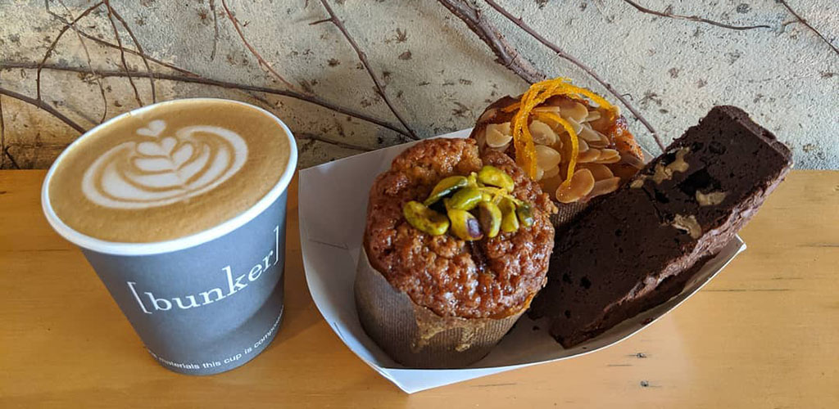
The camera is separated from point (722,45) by 36 centimeters.
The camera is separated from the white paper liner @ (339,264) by 34 centimeters.
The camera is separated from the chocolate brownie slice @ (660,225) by 29 centimeters.
